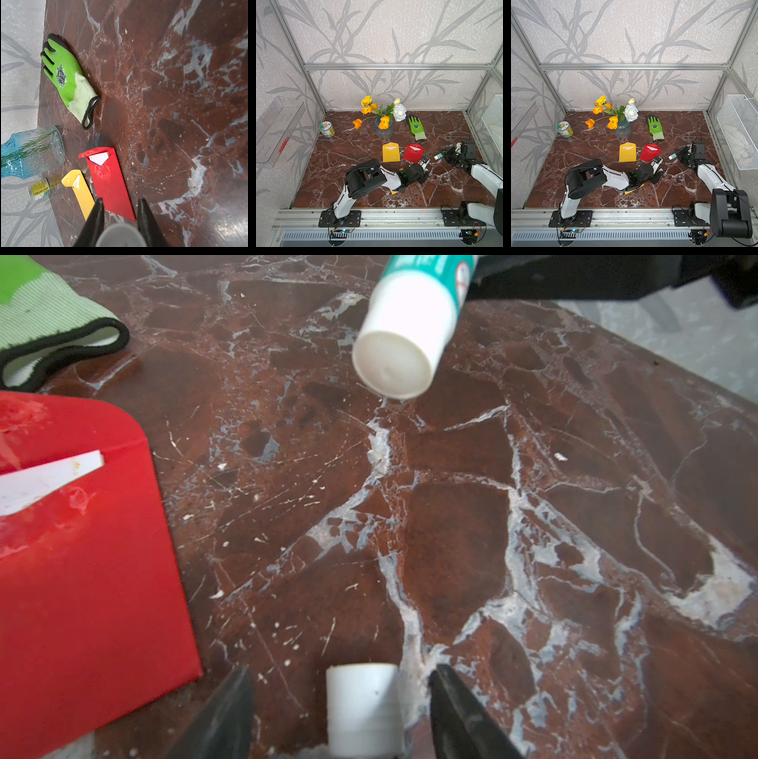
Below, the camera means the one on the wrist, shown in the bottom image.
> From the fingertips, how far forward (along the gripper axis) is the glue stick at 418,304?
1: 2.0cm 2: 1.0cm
1
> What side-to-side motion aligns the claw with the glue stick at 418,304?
right 1.8cm
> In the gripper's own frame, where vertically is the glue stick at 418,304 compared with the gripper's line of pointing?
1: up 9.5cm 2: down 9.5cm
1
